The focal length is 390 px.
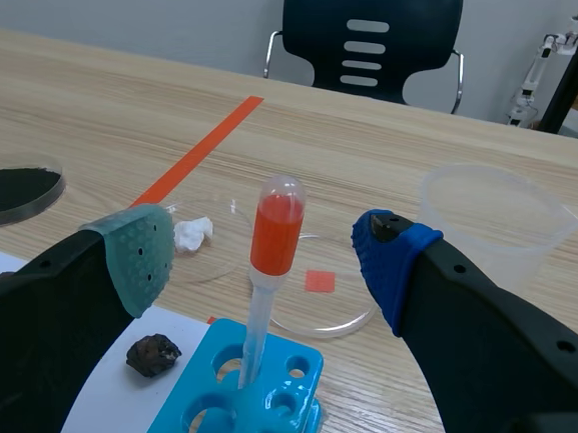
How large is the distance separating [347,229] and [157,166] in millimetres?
195

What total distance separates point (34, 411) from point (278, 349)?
0.306 ft

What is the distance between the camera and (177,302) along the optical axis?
26.7 centimetres

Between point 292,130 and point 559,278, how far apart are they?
0.973 ft

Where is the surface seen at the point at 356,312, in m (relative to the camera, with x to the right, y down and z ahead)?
(0.046, 0.066, 0.267)

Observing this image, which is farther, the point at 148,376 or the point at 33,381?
the point at 148,376

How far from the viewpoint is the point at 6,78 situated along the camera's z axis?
1.705 ft

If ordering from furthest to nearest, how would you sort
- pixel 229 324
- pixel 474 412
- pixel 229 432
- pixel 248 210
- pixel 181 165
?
pixel 181 165, pixel 248 210, pixel 229 324, pixel 229 432, pixel 474 412

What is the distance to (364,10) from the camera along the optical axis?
1.01 m

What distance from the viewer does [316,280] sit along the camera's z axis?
0.29 m

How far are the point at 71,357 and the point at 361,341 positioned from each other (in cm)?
18.9

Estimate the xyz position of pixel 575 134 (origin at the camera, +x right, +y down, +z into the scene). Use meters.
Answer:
(1.279, -0.367, 1.686)

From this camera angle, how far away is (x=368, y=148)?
427mm

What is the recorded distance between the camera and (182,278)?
0.28 meters

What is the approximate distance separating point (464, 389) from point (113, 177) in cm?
35.5

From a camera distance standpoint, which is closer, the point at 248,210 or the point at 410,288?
the point at 410,288

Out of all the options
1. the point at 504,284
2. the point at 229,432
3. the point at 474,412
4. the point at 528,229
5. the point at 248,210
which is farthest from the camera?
the point at 248,210

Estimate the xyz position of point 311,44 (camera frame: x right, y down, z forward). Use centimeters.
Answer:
(6.1, -47.7, 107.5)

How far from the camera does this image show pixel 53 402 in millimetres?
92

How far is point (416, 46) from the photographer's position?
1.03m

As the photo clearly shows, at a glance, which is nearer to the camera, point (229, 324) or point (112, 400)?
point (229, 324)

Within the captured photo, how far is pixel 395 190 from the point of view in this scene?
0.37 metres

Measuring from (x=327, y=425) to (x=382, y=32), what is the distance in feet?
3.44
